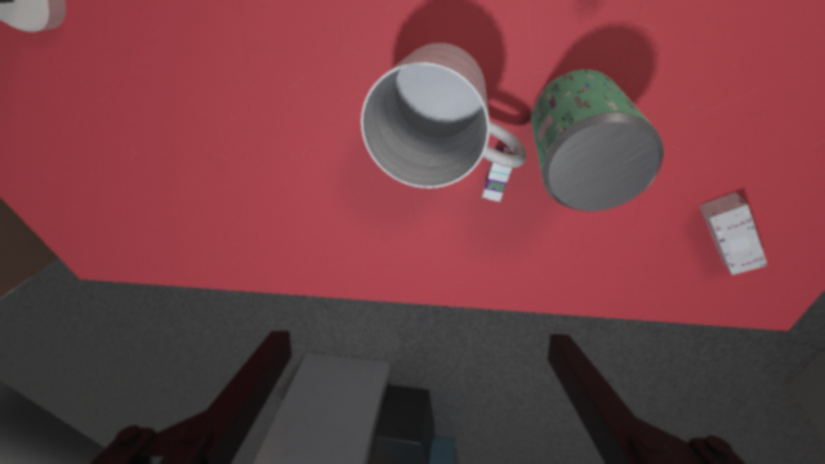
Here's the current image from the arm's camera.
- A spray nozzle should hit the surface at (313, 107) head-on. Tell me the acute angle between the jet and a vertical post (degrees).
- approx. 0°
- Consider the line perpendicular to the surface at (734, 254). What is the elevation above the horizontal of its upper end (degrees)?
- approx. 89°
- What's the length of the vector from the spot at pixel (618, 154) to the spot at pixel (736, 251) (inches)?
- approx. 9.4 inches
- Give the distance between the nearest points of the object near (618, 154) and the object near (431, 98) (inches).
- approx. 0.4 inches
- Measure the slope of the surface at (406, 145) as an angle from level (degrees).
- approx. 87°
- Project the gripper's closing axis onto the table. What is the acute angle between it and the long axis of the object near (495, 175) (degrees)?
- approx. 82°
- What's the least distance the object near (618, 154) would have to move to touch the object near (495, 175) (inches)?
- approx. 0.9 inches
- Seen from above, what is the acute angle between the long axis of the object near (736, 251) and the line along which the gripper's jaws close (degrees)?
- approx. 52°
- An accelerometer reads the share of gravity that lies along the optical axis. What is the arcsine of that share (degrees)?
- approx. 50°
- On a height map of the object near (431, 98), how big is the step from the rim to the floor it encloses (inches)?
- approx. 3.4 inches
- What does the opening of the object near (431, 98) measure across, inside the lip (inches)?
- approx. 3.7 inches
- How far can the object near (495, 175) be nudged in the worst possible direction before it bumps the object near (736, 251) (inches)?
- approx. 7.6 inches
